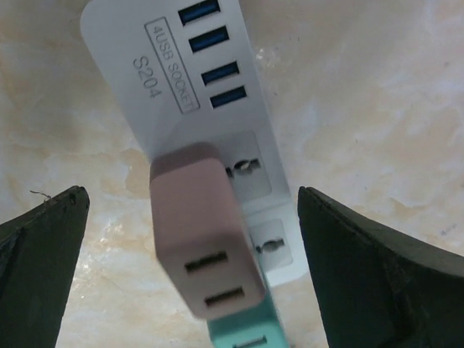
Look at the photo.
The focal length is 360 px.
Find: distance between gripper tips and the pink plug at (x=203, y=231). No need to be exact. 5 centimeters
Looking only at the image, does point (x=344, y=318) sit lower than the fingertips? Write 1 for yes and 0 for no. 1
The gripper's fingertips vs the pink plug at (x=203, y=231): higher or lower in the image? higher
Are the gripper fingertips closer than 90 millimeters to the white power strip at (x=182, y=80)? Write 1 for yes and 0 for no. 1
